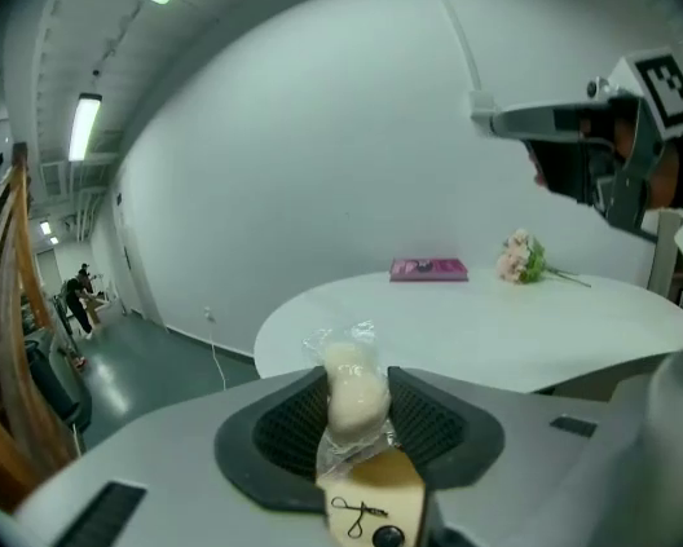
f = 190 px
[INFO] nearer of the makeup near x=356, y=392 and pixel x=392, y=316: the makeup near x=356, y=392
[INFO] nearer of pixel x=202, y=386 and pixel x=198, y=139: pixel x=198, y=139
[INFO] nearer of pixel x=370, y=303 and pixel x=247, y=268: pixel x=370, y=303
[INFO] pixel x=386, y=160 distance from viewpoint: 62.6 centimeters
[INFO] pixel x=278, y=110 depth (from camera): 69.8 centimeters
